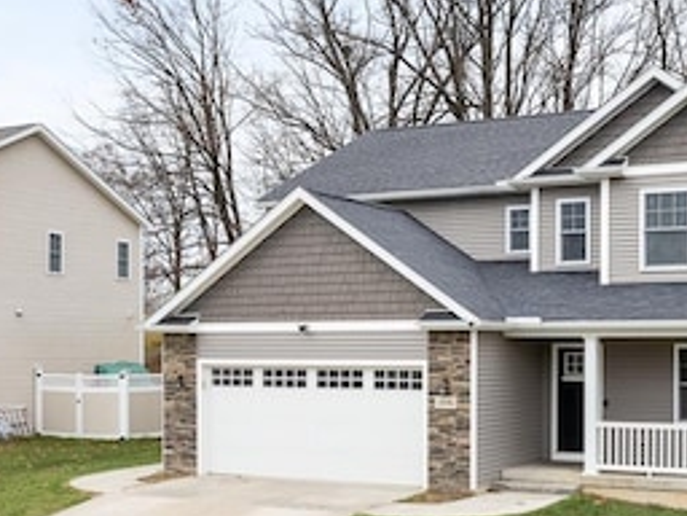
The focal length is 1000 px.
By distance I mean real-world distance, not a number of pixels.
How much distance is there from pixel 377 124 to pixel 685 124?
20266 mm

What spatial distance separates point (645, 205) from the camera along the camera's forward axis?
15.6 metres

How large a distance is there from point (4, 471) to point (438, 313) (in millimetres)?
9502

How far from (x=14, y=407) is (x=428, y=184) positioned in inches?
510

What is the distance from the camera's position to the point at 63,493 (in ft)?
51.2

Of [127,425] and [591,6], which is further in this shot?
[591,6]

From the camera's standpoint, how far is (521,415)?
51.7ft

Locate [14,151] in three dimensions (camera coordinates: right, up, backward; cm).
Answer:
(-817, 265, -2668)

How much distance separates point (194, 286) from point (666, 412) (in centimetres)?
794

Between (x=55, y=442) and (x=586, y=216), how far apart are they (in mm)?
13817

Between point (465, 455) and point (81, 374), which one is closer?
point (465, 455)

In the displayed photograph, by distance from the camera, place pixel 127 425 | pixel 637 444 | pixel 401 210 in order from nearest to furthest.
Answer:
1. pixel 637 444
2. pixel 401 210
3. pixel 127 425

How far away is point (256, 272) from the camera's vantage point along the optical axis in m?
16.6

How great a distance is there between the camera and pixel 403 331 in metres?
15.1

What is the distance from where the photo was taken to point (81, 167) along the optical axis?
28.1 meters

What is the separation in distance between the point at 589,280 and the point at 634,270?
2.93ft

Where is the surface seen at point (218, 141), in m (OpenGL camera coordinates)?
(-4.27, 4.09, -36.24)

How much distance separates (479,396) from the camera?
14678 mm

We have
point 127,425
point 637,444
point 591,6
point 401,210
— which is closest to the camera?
point 637,444

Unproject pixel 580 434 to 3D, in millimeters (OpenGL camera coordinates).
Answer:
(3955, -2927, -16171)

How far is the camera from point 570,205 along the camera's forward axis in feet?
56.0

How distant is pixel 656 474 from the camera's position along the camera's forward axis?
13842mm

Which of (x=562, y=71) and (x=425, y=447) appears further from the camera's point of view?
(x=562, y=71)
